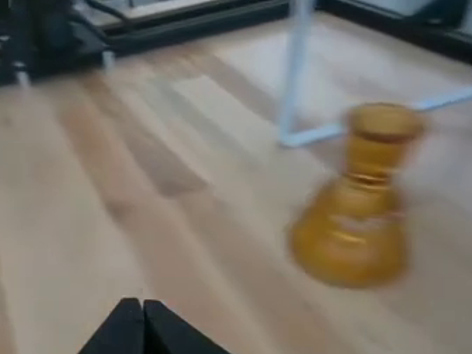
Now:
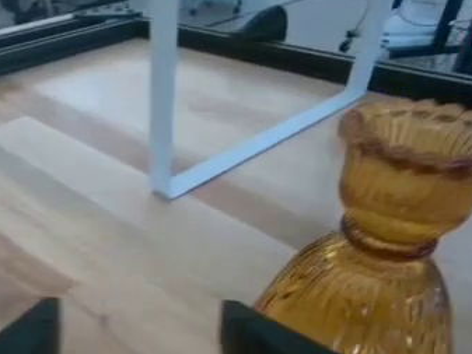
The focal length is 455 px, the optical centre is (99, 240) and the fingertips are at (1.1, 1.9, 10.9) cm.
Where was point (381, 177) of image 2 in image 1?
[357, 140]
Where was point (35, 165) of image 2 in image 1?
[202, 112]
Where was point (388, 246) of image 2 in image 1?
[363, 177]
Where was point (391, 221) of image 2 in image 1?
[361, 164]
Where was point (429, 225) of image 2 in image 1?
[379, 166]
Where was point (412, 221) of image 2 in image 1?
[371, 164]
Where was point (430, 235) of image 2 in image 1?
[381, 171]
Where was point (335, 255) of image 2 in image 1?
[338, 181]
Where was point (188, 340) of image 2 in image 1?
[265, 223]
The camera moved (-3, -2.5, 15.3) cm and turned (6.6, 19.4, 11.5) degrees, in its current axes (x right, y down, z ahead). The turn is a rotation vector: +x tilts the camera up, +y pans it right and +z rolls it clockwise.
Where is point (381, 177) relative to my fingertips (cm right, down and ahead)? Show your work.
In image 1: (357, 140)
Lens distortion: small
Without the rotation = (357, 140) rotated by (-6.6, -19.4, -11.5) degrees = (162, 173)
Shift in x = 162 - 381 = -219 px
Pixels from centre = 162 - 99 = 63 px
Depth = (focal length * move right - pixels from centre * move ahead) / shift = (455 * (-3) - 63 * 15.3) / (-219) = (-1365 - 963.9) / (-219) = -2328.9 / (-219) = 10.6 cm
Right of the camera = (x - centre x) * depth / focal length = (381 - 99) * 10.6 / 455 = 6.6 cm
Down from the camera = (y - centre y) * depth / focal length = (177 - 240) * 10.6 / 455 = -1.5 cm
Offset = (right, down, depth) - fingertips = (6.6, -1.5, 10.6) - (1.1, 1.9, 10.9) = (5.5, -3.4, -0.3) cm
Is that point where the fingertips would close? no
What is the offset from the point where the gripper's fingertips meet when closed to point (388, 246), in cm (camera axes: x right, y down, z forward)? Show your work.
In image 1: (363, 177)
Lens distortion: small
Without the rotation = (363, 177) rotated by (-6.6, -19.4, -11.5) degrees = (174, 204)
Shift in x = 174 - 388 = -214 px
Pixels from centre = 174 - 99 = 75 px
Depth = (focal length * move right - pixels from centre * move ahead) / shift = (455 * (-3) - 75 * 15.3) / (-214) = (-1365 - 1147.5) / (-214) = -2512.5 / (-214) = 11.7 cm
Right of the camera = (x - centre x) * depth / focal length = (388 - 99) * 11.7 / 455 = 7.4 cm
Down from the camera = (y - centre y) * depth / focal length = (246 - 240) * 11.7 / 455 = 0.2 cm
Offset = (right, down, depth) - fingertips = (7.4, 0.2, 11.7) - (1.1, 1.9, 10.9) = (6.3, -1.7, 0.8) cm
Is that point where the fingertips would close? no
